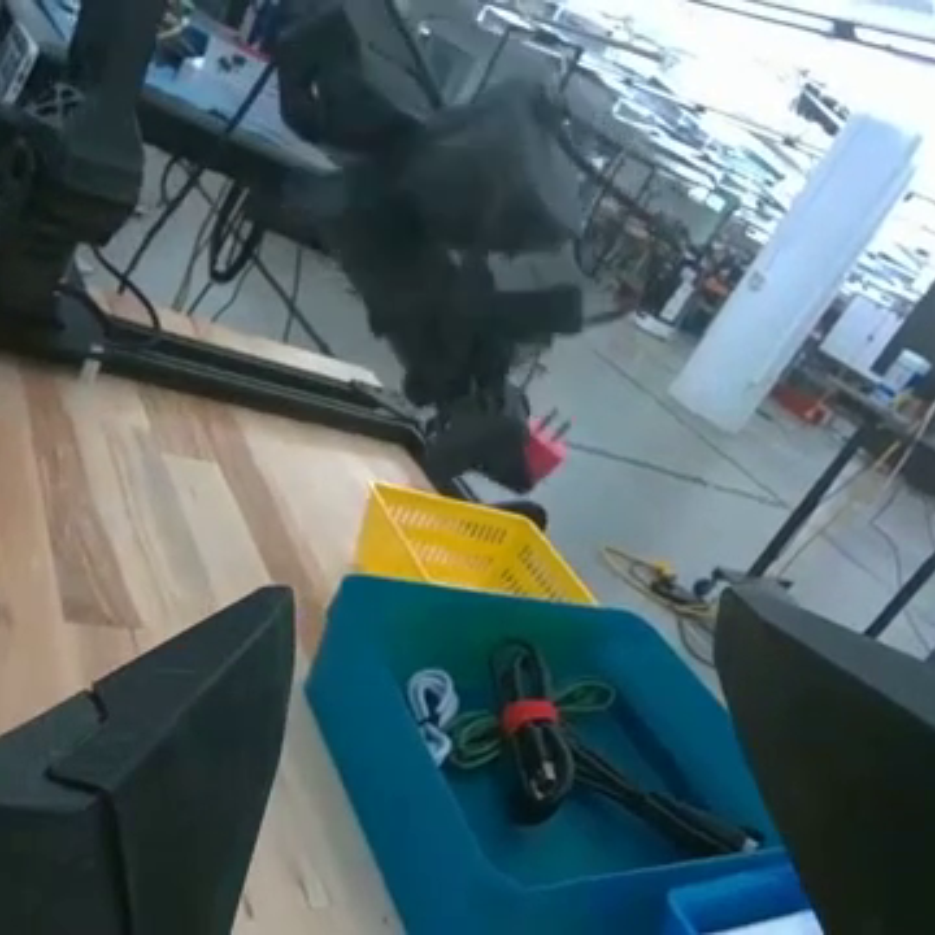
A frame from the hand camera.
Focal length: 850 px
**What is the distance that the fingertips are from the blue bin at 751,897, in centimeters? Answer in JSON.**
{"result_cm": 36.6}

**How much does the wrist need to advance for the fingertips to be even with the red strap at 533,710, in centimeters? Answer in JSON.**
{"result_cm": 30.0}

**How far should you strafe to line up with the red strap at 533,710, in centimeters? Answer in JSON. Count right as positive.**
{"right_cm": 4.7}

